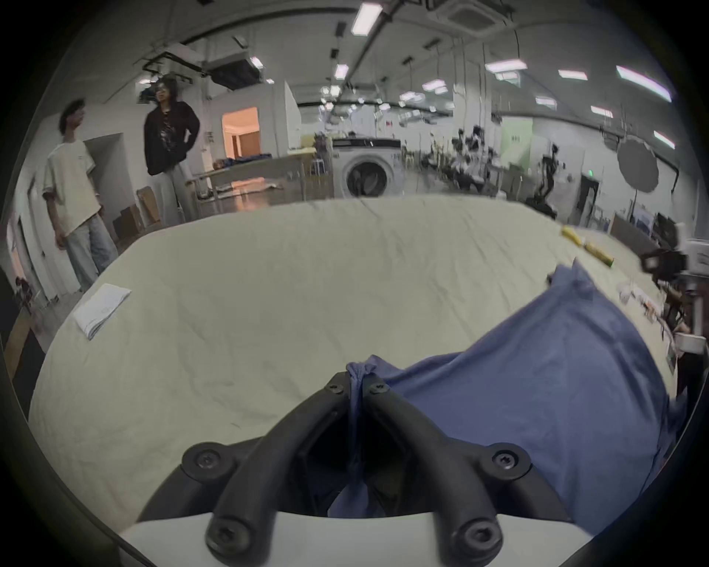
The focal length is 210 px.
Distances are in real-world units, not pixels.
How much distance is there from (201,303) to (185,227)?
0.57 metres

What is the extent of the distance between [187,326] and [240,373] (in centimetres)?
12.9

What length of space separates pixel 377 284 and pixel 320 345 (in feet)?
0.44

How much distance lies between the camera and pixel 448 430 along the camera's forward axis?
0.13 metres

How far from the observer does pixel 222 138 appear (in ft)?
14.17

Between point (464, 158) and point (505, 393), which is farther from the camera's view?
point (464, 158)

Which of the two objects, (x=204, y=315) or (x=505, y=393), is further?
(x=204, y=315)

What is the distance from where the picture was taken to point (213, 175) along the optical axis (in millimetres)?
1162

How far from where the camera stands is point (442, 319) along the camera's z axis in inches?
10.05

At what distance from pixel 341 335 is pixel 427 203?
0.64 meters

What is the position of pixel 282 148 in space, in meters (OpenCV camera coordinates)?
(-2.093, -3.917, 4.997)

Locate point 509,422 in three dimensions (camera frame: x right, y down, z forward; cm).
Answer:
(13.7, 12.3, 12.4)

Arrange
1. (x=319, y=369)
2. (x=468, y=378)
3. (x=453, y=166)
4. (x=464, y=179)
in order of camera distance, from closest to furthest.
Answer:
1. (x=468, y=378)
2. (x=319, y=369)
3. (x=464, y=179)
4. (x=453, y=166)

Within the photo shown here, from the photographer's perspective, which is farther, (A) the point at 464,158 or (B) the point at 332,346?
(A) the point at 464,158

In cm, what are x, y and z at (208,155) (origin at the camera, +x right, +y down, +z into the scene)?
(-414.8, -362.7, 422.0)

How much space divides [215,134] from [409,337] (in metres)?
7.20

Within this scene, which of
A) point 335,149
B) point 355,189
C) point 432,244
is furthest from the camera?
point 355,189

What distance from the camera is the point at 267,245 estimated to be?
1.399 feet

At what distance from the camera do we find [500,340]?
0.19 m

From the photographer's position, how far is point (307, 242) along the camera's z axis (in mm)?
433

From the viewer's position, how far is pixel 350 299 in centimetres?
28.7

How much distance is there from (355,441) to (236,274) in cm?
33.5

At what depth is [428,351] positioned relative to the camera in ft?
0.71
